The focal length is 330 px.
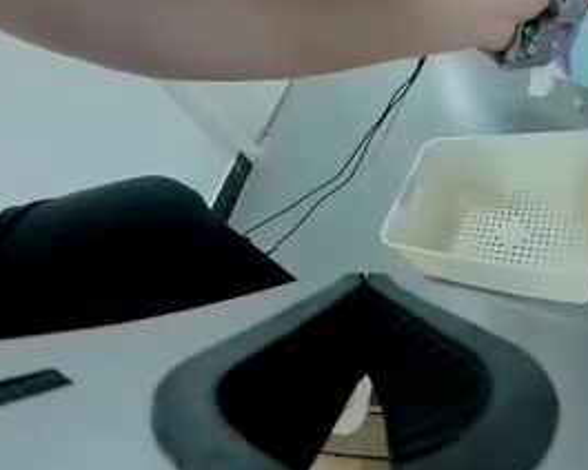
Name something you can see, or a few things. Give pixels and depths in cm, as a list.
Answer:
- white perforated basket (504,218): 60.1 cm

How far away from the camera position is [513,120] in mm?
690

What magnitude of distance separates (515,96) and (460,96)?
0.194m

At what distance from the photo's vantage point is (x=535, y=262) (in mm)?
516

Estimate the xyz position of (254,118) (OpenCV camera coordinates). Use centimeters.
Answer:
(-21.4, -56.3, 162.5)

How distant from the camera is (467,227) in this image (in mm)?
659

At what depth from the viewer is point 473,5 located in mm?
184

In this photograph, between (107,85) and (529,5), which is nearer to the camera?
(529,5)

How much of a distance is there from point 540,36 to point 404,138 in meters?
0.776

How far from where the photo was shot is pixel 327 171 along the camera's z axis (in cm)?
113.6

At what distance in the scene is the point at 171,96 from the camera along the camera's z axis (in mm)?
1275

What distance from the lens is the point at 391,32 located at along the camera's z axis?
196mm

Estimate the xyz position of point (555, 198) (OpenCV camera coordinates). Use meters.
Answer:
(0.492, -0.037, 0.526)

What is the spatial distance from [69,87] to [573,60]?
4.221 ft

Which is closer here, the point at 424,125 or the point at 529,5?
the point at 529,5

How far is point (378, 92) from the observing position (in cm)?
122.0

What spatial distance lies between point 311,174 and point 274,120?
0.685 metres

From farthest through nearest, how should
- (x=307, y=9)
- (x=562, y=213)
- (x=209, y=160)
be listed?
(x=209, y=160) → (x=562, y=213) → (x=307, y=9)
